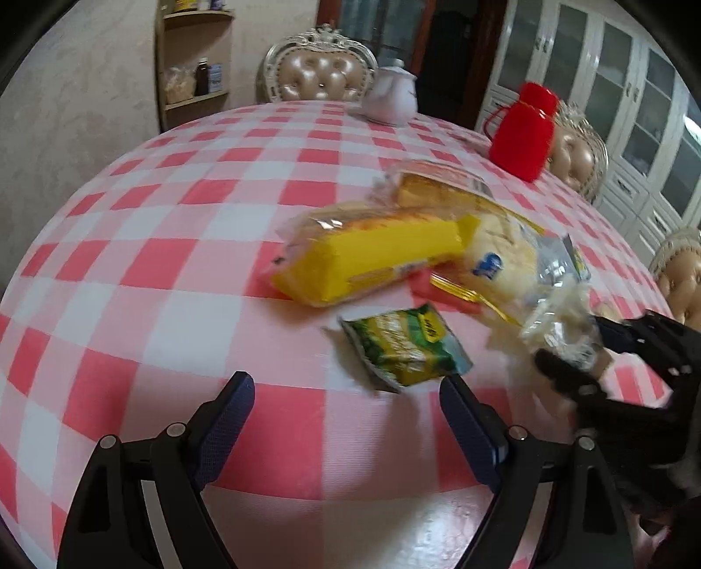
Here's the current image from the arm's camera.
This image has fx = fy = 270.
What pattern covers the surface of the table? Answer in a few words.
Red and white checks

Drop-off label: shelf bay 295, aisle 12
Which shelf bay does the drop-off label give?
The label gives shelf bay 295.

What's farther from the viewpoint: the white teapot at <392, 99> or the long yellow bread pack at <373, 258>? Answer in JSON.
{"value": "white teapot"}

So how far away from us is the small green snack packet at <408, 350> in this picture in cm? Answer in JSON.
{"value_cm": 13}

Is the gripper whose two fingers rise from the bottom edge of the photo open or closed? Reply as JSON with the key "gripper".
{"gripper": "open"}

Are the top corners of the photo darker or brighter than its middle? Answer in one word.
Darker

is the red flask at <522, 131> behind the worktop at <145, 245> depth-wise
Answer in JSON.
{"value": true}

